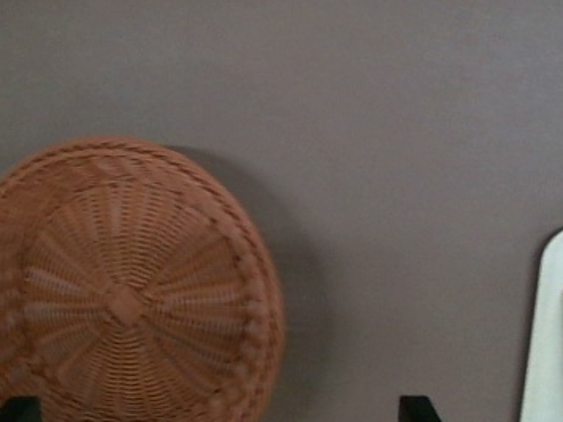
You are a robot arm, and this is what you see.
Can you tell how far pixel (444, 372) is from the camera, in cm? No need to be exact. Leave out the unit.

51

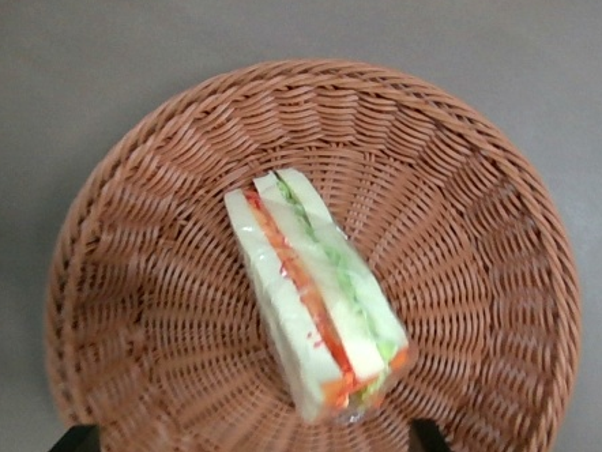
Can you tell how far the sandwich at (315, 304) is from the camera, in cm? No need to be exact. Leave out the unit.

23

